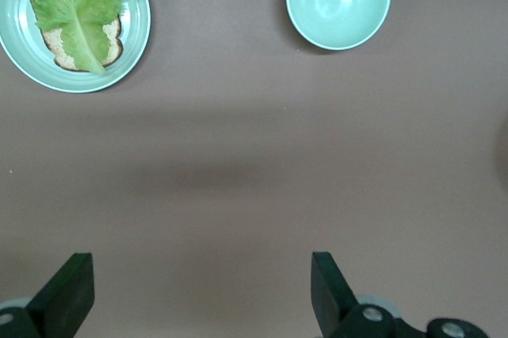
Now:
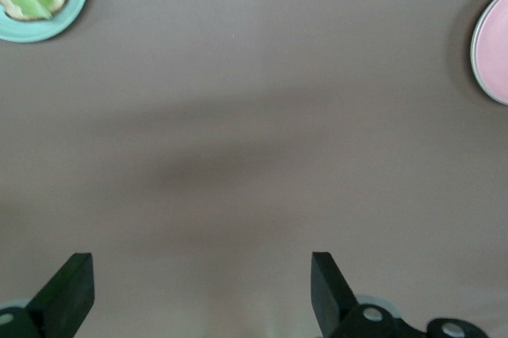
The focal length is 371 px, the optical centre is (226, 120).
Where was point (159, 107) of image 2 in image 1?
[199, 173]
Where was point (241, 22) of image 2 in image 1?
[294, 96]
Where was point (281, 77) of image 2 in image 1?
[327, 156]
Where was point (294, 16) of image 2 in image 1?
[349, 97]
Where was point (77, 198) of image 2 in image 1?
[97, 257]
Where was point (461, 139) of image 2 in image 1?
[502, 237]
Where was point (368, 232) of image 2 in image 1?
hidden
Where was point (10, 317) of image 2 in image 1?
on the gripper
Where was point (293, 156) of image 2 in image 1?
[329, 237]
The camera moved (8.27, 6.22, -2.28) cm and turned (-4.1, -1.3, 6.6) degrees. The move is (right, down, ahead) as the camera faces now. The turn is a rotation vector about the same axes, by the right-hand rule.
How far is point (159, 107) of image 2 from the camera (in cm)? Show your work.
In image 1: (199, 173)
Lens distortion: small
Without the rotation = (199, 173) rotated by (4.1, 1.3, -6.6) degrees = (212, 148)
Parallax in x = 212 - 159 = 53 px
Pixels from centre = 212 - 226 = -14 px
Depth = (focal length × move right - pixels from centre × move ahead) / parallax = (371 × 8.27 - (-14) × (-2.28)) / 53 = (3068.17 - 31.92) / 53 = 3036.25 / 53 = 57.3 cm
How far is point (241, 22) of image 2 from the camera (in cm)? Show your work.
In image 1: (294, 96)
Lens distortion: small
Without the rotation = (294, 96) rotated by (4.1, 1.3, -6.6) degrees = (299, 61)
Parallax in x = 299 - 241 = 58 px
Pixels from centre = 299 - 226 = 73 px
Depth = (focal length × move right - pixels from centre × move ahead) / parallax = (371 × 8.27 - 73 × (-2.28)) / 58 = (3068.17 - (-166.44)) / 58 = 3234.61 / 58 = 55.8 cm
